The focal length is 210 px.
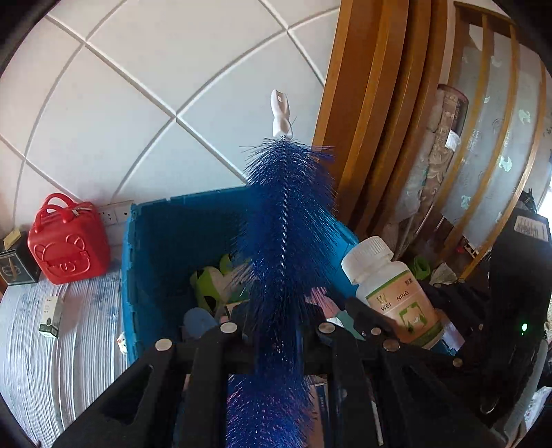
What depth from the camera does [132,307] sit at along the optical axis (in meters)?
0.210

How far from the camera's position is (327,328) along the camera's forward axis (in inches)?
2.96

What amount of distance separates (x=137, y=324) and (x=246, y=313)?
203mm

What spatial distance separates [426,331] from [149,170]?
2.336 ft

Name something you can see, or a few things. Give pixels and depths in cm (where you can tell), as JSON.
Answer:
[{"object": "long blue bottle brush", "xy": [288, 221]}, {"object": "blue crate", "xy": [148, 241], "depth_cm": 38.7}, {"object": "red bag", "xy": [67, 241]}, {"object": "striped mat", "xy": [52, 362]}, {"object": "dark box", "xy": [16, 265]}, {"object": "small carton", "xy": [52, 315]}]

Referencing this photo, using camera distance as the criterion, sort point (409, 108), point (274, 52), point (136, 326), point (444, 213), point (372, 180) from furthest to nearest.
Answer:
point (444, 213)
point (372, 180)
point (409, 108)
point (274, 52)
point (136, 326)

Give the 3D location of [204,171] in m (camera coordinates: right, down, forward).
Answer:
(-0.226, -0.197, 0.632)

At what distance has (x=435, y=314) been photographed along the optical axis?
0.382ft

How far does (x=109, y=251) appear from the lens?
554mm

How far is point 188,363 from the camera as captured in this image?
0.062 metres

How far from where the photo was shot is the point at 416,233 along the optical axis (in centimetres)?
111.4

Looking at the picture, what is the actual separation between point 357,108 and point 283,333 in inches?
26.70

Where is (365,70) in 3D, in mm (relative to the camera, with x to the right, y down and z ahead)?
(274, -493, 456)

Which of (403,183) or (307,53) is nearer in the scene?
(307,53)

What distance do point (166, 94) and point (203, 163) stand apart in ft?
0.838

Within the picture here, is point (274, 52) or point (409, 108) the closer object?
point (274, 52)

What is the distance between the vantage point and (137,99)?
0.400m

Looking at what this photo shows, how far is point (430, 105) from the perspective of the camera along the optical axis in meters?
0.565
